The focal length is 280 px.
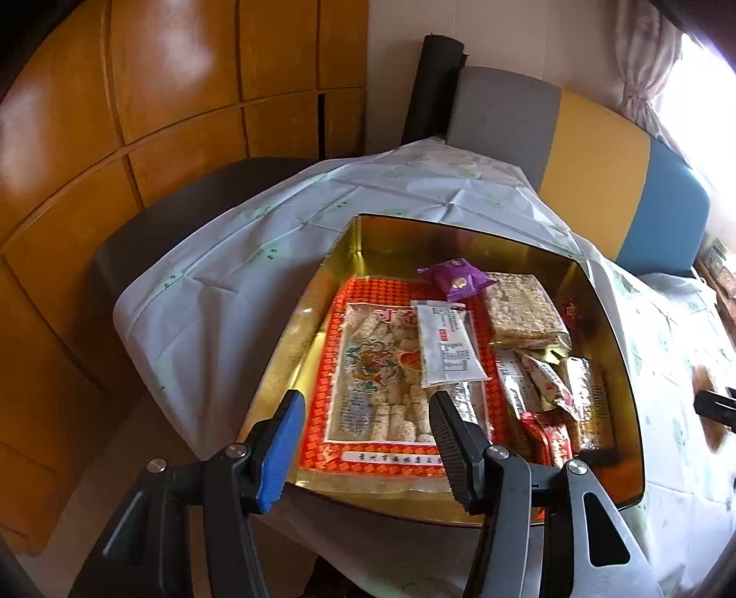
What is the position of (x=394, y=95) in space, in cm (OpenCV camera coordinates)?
(13.7, -105.5, 100.9)

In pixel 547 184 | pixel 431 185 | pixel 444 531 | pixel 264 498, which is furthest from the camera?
pixel 547 184

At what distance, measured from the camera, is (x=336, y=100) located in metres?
0.923

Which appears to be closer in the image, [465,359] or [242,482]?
[242,482]

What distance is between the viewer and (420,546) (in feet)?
0.459

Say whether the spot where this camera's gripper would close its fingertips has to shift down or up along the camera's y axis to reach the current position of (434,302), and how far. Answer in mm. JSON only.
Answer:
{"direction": "up", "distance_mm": 52}

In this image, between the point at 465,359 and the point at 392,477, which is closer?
the point at 392,477

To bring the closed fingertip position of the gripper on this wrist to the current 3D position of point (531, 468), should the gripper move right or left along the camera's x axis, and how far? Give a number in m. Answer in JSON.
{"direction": "right", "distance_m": 0.051}

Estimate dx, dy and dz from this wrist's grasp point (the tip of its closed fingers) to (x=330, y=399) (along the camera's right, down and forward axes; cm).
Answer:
(-2.5, 2.2, 6.9)

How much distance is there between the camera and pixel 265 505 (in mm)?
61

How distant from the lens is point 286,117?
2.528 ft

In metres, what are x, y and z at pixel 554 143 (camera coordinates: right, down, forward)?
(0.628, -0.589, 0.643)

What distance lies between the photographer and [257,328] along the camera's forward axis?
0.249 m

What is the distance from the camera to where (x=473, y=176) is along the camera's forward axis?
0.558 meters

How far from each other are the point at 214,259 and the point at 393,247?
230mm

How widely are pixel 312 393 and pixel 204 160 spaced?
759mm

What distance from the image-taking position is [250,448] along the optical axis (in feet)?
0.248

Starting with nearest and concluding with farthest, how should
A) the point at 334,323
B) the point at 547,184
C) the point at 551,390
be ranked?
the point at 551,390
the point at 334,323
the point at 547,184

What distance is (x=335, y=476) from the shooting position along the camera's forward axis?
0.162 m

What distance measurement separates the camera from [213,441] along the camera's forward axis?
18.6 cm

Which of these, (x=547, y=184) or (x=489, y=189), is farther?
(x=547, y=184)

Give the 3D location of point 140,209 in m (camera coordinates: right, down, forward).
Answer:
(-0.554, -0.274, 0.491)

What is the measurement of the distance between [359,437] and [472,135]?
1021 mm

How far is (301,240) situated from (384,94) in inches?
47.04

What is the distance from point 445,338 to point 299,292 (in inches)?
6.03

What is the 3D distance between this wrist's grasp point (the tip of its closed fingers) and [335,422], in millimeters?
70

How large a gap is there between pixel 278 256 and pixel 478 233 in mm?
232
